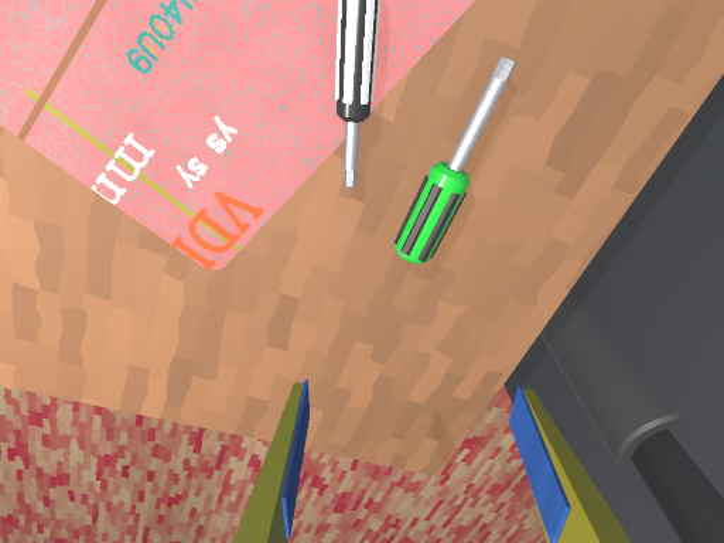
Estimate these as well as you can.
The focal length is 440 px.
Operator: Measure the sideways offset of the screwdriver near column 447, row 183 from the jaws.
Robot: Approximately 28 mm right.
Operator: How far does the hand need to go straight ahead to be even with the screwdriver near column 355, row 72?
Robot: 135 mm along the approach axis.
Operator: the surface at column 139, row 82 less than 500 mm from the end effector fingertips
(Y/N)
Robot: Y.
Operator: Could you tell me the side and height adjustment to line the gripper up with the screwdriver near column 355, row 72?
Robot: Move the gripper 22 mm left and 83 mm up.
